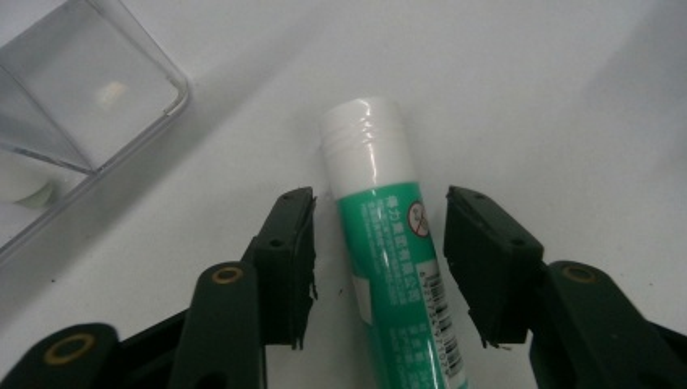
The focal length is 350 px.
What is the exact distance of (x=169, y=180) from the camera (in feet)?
0.388

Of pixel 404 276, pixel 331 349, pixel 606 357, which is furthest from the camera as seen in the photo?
pixel 331 349

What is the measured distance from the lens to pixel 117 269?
0.371 ft

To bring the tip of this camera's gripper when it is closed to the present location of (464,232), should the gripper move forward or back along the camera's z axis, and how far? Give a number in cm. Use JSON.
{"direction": "back", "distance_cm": 2.8}

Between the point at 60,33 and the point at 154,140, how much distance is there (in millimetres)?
54

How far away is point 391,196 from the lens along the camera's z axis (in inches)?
3.69

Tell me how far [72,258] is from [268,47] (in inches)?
3.81

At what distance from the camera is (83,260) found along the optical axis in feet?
0.372

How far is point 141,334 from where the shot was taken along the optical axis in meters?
0.062

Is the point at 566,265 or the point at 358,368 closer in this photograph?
the point at 566,265

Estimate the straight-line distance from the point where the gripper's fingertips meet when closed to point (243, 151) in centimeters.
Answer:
5.0

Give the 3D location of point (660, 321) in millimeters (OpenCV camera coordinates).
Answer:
(105, 42, 116)

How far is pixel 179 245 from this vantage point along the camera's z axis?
0.377 ft

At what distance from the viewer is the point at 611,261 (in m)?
0.118

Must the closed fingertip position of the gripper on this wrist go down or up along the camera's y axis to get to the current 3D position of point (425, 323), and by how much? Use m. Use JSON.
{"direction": "down", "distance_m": 0.025}

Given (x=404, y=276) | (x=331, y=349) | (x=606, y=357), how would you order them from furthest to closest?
(x=331, y=349) > (x=404, y=276) > (x=606, y=357)

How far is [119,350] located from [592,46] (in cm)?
16.9

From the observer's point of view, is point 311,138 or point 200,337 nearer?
point 200,337

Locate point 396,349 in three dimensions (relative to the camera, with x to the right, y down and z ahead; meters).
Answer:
(0.013, 0.039, 0.089)

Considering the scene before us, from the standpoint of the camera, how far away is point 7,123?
11.9 centimetres

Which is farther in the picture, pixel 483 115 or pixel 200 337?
pixel 483 115

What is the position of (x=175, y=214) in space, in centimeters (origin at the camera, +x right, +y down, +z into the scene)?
(-5.6, 0.7, 11.6)

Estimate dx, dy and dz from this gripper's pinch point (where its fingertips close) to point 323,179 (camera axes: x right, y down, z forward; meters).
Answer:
(-0.017, -0.013, 0.006)

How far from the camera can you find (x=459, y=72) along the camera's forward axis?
127 mm

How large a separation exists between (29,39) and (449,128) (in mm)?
152

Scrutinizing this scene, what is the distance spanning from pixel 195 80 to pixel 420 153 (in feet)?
0.274
